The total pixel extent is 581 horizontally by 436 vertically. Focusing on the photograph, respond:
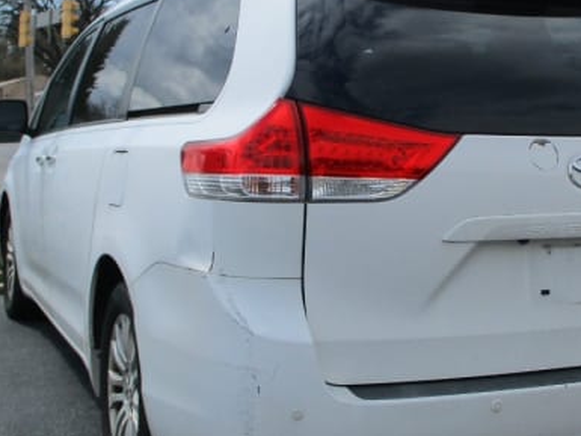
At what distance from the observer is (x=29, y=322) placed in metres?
6.41

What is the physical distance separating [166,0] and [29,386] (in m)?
2.29

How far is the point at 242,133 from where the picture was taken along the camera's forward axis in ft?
7.84

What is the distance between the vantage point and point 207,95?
9.06 feet

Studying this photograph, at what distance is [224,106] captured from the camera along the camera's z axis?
2.58m

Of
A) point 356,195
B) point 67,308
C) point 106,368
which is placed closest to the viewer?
point 356,195

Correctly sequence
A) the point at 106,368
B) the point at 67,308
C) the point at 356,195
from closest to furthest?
the point at 356,195 → the point at 106,368 → the point at 67,308

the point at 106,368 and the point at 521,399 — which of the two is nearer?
the point at 521,399

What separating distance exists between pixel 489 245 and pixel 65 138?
2563 mm

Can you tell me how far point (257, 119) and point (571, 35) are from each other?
102 cm

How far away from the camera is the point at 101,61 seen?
168 inches

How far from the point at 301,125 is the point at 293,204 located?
202mm

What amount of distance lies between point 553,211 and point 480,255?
0.24m

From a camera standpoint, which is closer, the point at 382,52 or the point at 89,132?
the point at 382,52

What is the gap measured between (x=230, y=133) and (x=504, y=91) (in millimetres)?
765

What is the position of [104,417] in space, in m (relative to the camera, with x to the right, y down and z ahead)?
(-0.67, 0.72, 3.40)

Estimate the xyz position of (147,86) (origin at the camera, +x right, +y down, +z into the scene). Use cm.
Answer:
(-52, -48, 338)

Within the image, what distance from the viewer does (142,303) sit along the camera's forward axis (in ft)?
9.07

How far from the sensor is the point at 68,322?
13.5ft

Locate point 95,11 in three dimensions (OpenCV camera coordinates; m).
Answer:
(-14.14, -15.12, 67.26)

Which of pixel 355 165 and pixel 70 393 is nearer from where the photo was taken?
pixel 355 165

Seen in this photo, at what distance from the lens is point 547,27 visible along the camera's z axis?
104 inches

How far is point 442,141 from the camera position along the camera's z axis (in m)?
2.36
